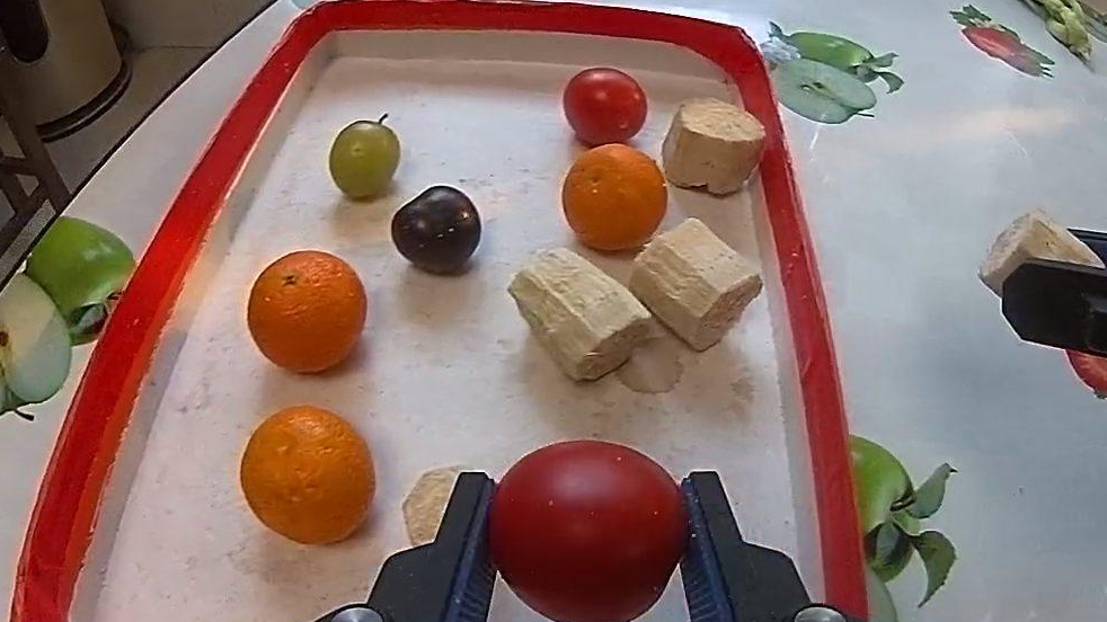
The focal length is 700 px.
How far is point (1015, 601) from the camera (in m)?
0.17
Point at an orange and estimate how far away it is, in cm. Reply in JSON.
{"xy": [303, 471], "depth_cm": 15.0}
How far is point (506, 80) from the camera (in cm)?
29.8
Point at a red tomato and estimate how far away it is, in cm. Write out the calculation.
Pixel: (585, 522)
Endpoints: (497, 486), (671, 573)
Apparent span = sqrt((671 - 497)^2 + (573 - 486)^2) = 195 px
True span ≈ 3.0 cm
Distance from the camera = focal length * true span / apparent span = 700 * 3.0 / 195 = 10.8 cm
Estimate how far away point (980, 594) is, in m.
0.17
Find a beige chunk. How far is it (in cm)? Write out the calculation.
Pixel: (691, 278)
Endpoints: (658, 319), (726, 246)
Apparent span = sqrt((726 - 658)^2 + (319 - 246)^2) = 100 px
True span ≈ 3.0 cm
Distance from the camera = focal length * true span / apparent span = 700 * 3.0 / 100 = 21.0 cm
